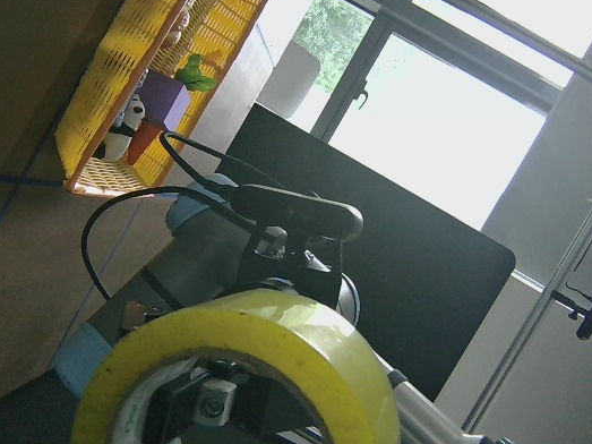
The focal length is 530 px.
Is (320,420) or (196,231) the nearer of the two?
(320,420)

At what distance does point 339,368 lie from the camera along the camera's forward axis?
186mm

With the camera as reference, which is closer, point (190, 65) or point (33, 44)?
point (33, 44)

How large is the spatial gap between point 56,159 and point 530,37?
115.5 centimetres

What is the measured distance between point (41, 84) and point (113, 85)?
71 mm

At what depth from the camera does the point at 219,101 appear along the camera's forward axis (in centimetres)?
110.1

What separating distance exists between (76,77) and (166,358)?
1.586 feet

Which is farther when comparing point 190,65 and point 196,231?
point 190,65

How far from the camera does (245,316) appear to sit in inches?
7.54

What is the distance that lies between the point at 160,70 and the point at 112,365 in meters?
0.625

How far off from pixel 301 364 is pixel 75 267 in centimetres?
78.4

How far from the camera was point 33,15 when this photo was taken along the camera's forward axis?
0.475m

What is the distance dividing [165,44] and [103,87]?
106 mm

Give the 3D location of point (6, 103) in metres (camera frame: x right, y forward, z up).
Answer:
(-0.277, 0.506, 0.113)

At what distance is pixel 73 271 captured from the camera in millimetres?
877

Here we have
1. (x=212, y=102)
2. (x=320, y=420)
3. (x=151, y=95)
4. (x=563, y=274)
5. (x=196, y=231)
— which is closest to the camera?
(x=320, y=420)

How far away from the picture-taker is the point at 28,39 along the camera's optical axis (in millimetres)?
487

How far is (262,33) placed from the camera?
1123 mm

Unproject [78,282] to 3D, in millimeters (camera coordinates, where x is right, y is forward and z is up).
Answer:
(-377, 923, -105)

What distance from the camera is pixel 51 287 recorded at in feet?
2.724

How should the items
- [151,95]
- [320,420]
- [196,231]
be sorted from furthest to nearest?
1. [151,95]
2. [196,231]
3. [320,420]

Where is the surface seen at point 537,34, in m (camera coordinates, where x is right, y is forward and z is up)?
(0.601, 1.291, 0.467)

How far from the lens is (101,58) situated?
23.05 inches
